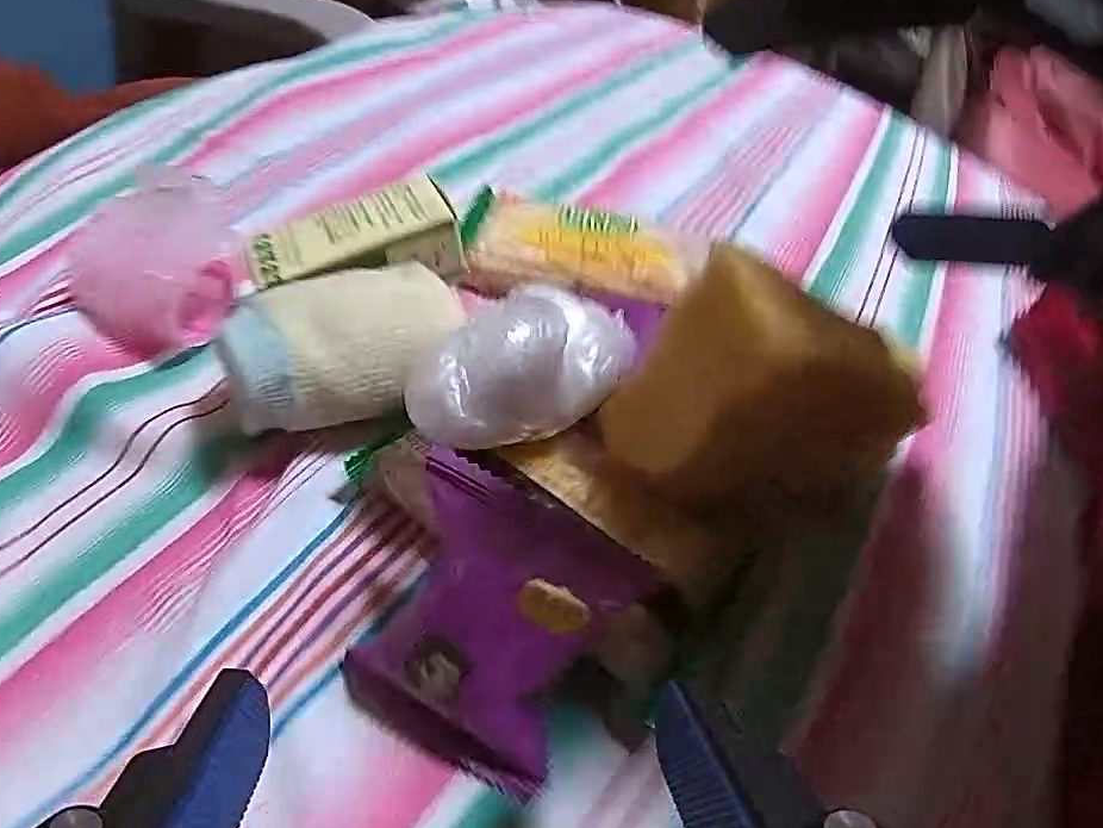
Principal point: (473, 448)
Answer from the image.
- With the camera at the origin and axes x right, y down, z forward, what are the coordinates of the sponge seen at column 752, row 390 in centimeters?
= [5.8, -1.8, 13.9]
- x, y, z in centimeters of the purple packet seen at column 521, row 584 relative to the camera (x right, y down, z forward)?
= [1.1, 2.1, 14.4]
